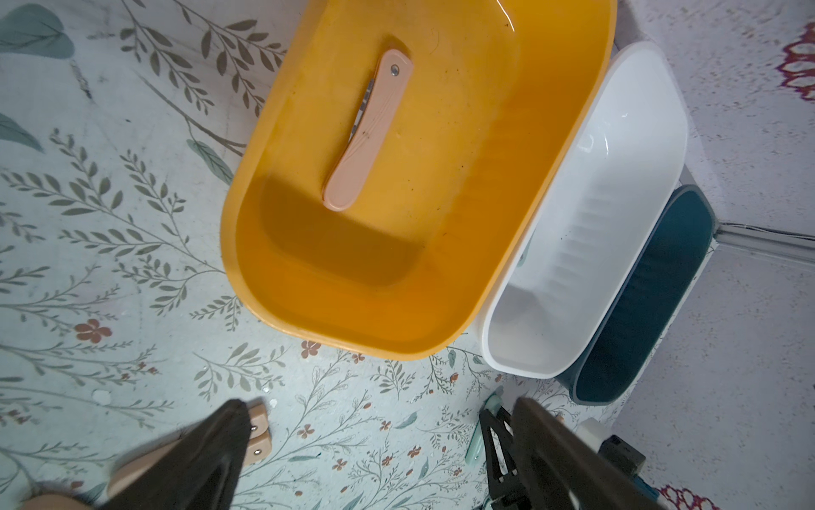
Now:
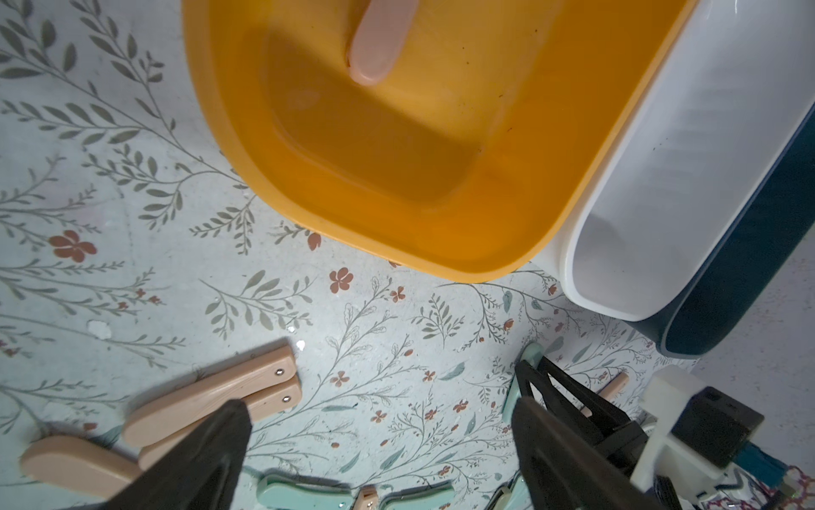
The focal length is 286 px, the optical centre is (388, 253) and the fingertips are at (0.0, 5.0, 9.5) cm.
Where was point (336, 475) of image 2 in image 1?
out of view
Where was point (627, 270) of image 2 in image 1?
[543, 333]
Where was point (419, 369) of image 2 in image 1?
[376, 419]
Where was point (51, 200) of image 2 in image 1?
[83, 297]
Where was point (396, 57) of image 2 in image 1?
[359, 194]
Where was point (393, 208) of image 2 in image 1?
[355, 293]
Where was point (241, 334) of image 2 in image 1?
[223, 395]
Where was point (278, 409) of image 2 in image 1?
[250, 462]
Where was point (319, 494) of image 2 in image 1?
out of view
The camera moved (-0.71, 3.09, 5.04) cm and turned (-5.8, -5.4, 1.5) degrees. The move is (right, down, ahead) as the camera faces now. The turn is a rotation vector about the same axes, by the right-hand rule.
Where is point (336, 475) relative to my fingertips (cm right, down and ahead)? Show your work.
Same point in image 1: out of view, so can't triangulate
Depth by eye ≈ 25.8 cm
Right of the camera ≈ -4.6 cm
Down from the camera ≈ 18.8 cm
From the fingertips = (right, down, depth) - fingertips = (-4.6, 18.8, 25.8) - (0.0, 5.0, 9.5) = (-4.6, 13.8, 16.3) cm
Between the fingers? no
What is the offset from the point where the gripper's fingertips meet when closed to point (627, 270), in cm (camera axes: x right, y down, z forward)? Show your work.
Same point in image 1: (543, 333)
Lens distortion: small
Without the rotation = (543, 333) rotated by (5.8, 5.4, -1.5) degrees = (578, 302)
Disparity in x = 578 - 627 = -49 px
Pixels from centre = 578 - 388 = 190 px
Depth = (focal length × move right - pixels from centre × move ahead) / disparity = (286 × (-0.71) - 190 × 5.04) / (-49) = (-203.06 - 957.6) / (-49) = -1160.66 / (-49) = 23.7 cm
Right of the camera ≈ 20.0 cm
Down from the camera ≈ 1.4 cm
From the fingertips = (right, down, depth) - fingertips = (20.0, 1.4, 23.7) - (0.0, 5.0, 9.5) = (20.0, -3.6, 14.2) cm
Between the fingers? no
